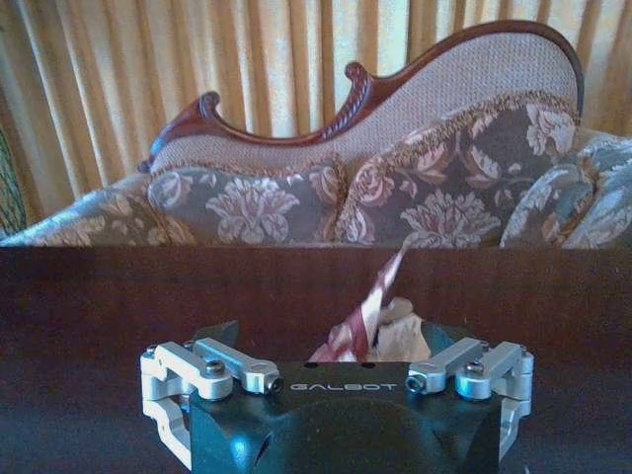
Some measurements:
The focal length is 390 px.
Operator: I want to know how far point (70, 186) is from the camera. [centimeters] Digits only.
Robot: 222
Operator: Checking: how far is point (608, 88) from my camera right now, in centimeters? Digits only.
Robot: 184
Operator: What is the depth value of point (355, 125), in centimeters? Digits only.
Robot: 147
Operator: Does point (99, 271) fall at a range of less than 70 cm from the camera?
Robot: Yes.
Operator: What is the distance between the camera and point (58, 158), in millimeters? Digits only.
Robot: 2166
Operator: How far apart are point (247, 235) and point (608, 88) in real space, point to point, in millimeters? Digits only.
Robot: 1857
